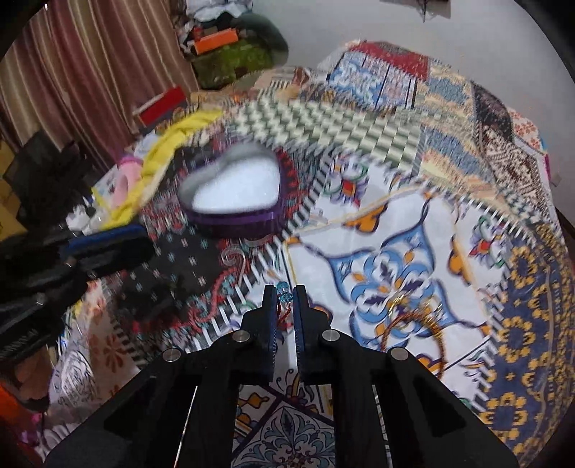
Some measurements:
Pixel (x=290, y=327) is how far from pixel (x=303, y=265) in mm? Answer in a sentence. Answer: The estimated distance from pixel (x=290, y=327) to pixel (x=303, y=265) is 46mm.
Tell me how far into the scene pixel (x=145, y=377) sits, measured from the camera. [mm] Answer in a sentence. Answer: The estimated depth of pixel (x=145, y=377) from the camera is 51mm.
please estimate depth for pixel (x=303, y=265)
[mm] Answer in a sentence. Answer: The distance from the camera to pixel (x=303, y=265) comes out to 163mm.
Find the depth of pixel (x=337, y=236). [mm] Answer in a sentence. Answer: Pixel (x=337, y=236) has a depth from the camera of 175mm.
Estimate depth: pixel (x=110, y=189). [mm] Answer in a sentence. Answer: The distance between the lens and pixel (x=110, y=189) is 645mm.
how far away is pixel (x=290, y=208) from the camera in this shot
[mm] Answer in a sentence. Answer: The camera sees pixel (x=290, y=208) at a depth of 200mm.
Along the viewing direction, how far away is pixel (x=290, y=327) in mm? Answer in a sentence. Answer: Pixel (x=290, y=327) has a depth from the camera of 141mm.
